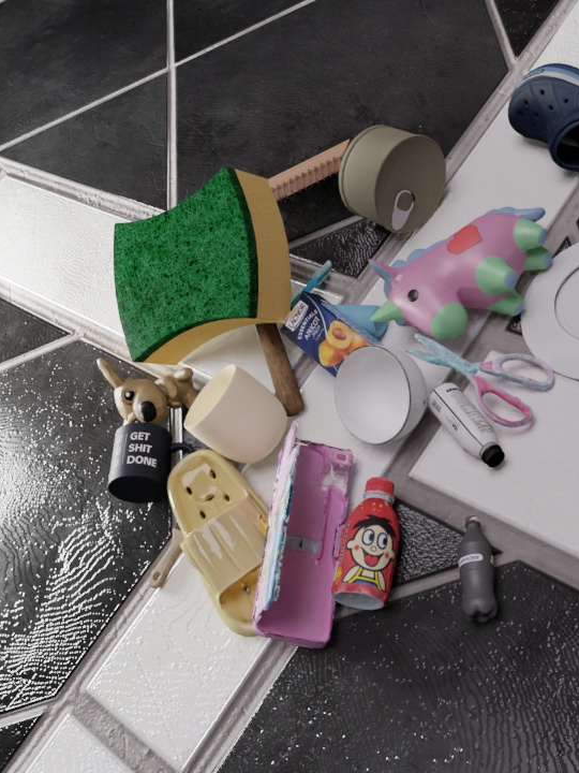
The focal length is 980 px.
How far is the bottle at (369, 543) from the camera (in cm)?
104.9
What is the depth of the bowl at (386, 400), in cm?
112.9
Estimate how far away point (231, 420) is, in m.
1.14
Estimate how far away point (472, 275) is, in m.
1.12
